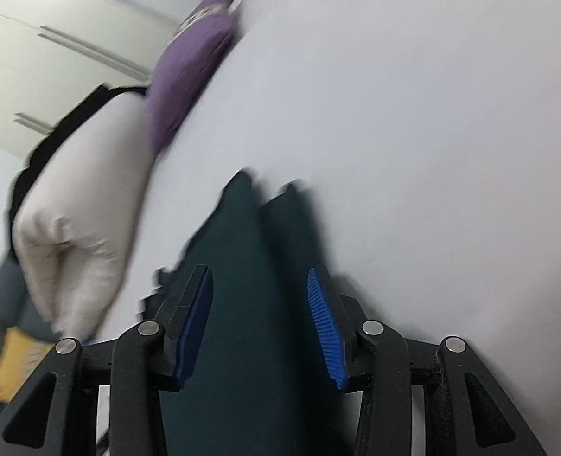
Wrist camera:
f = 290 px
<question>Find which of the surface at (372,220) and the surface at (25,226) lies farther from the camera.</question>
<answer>The surface at (25,226)</answer>
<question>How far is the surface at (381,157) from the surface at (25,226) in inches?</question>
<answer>24.4 in</answer>
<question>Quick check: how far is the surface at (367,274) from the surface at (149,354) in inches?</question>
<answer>3.2 in</answer>
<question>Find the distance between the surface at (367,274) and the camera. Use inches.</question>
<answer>4.4 in</answer>
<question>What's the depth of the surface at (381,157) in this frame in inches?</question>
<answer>4.8 in</answer>
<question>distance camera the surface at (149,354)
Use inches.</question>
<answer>2.7 in</answer>
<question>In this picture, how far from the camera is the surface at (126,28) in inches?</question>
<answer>55.6 in</answer>
